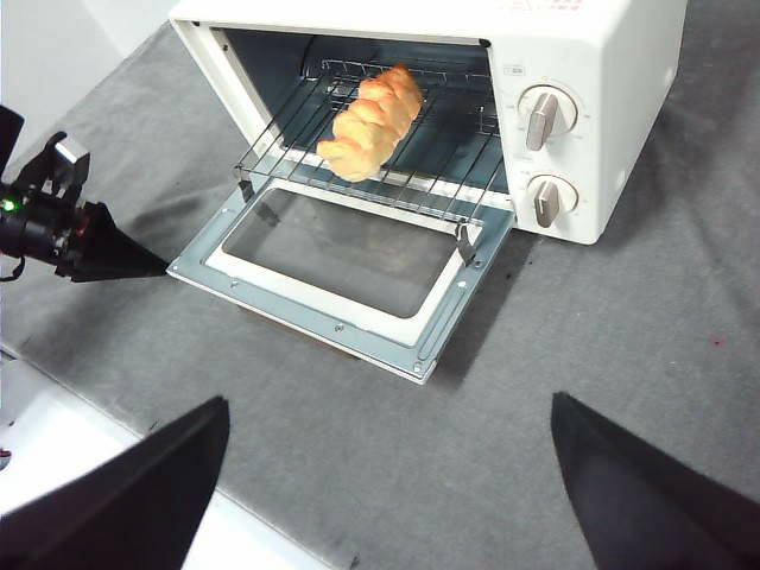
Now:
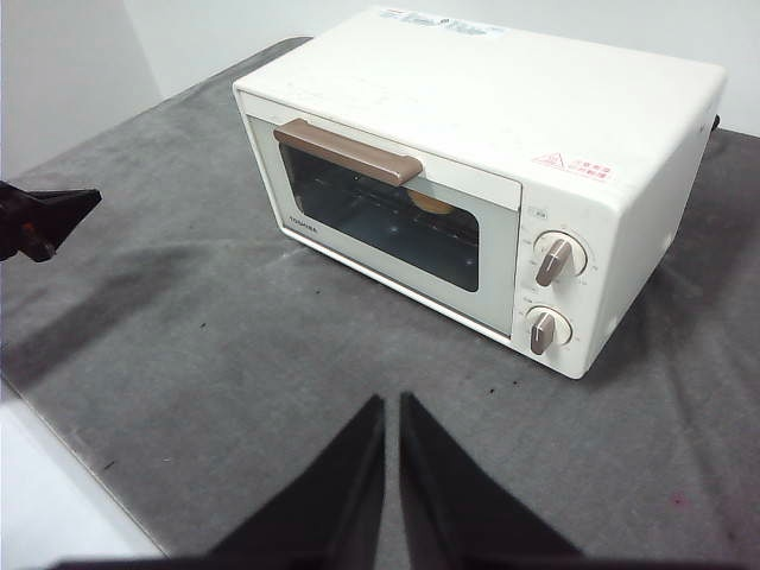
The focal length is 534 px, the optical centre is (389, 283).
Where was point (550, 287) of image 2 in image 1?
[544, 151]
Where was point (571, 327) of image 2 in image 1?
[576, 189]
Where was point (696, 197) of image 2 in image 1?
[696, 24]
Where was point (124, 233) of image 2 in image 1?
[114, 204]
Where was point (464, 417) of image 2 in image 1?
[485, 307]
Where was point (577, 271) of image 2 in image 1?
[569, 125]
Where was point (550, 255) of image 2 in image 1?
[535, 114]
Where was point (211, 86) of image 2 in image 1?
[165, 34]
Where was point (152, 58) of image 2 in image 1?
[104, 23]
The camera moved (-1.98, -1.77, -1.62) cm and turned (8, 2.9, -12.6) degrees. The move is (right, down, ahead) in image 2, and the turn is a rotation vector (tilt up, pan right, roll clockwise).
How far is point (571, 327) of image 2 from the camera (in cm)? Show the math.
Match in image 1: (576, 189)
Lens distortion: small
With the camera's turn undone = (576, 189) rotated by (-8, -2.9, 12.6) degrees = (552, 304)
Shift in y = 304 - 327 = -23 px
Pixels from centre = 304 - 283 = 21 px
Depth = (focal length * move down - pixels from centre * move ahead) / shift = (534 * (-1.77) - 21 * (-1.62)) / (-23) = (-945.18 - (-34.02)) / (-23) = -911.16 / (-23) = 39.6 cm
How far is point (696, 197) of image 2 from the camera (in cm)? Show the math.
Match in image 1: (696, 24)
Lens distortion: small
With the camera's turn undone = (696, 24) rotated by (-8, -2.9, 12.6) degrees = (685, 179)
Shift in y = 179 - 197 = -18 px
Pixels from centre = 179 - 283 = -104 px
Depth = (focal length * move down - pixels from centre * move ahead) / shift = (534 * (-1.77) - (-104) * (-1.62)) / (-18) = (-945.18 - 168.48) / (-18) = -1113.66 / (-18) = 61.9 cm
